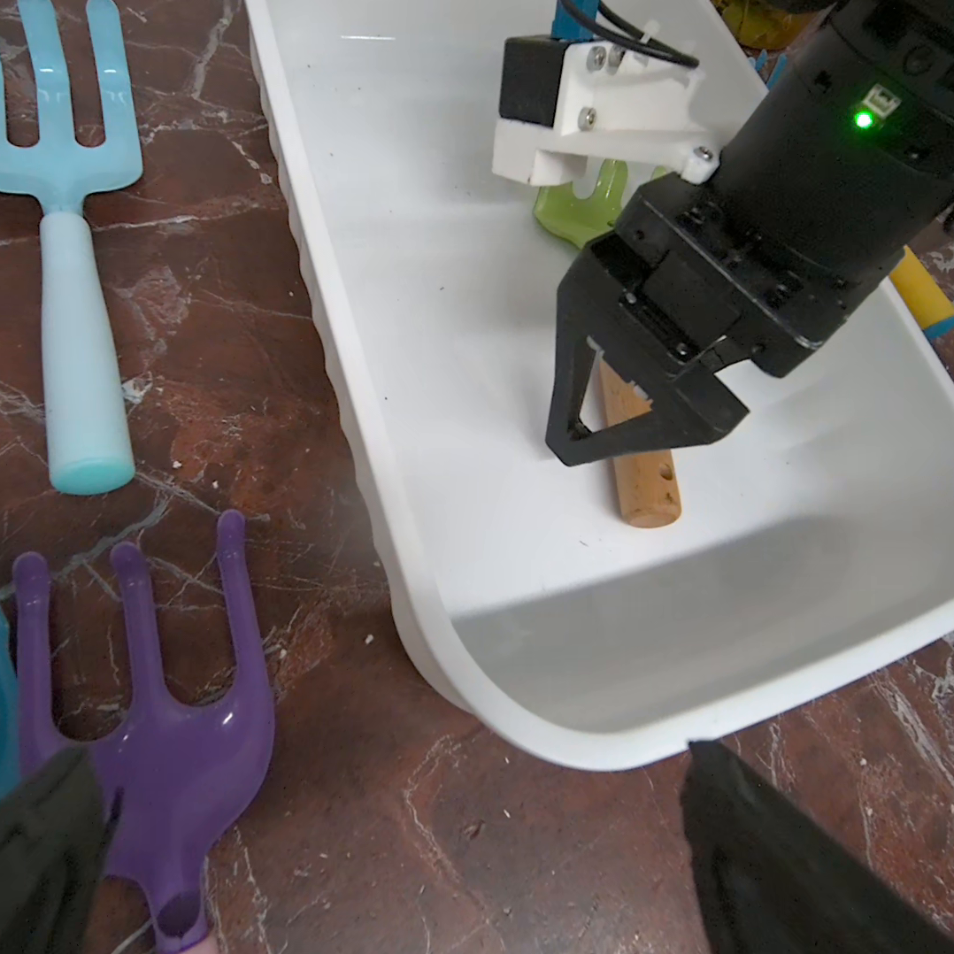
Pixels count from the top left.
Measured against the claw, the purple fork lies left.
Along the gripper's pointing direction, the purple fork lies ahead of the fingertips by 0.056 m.
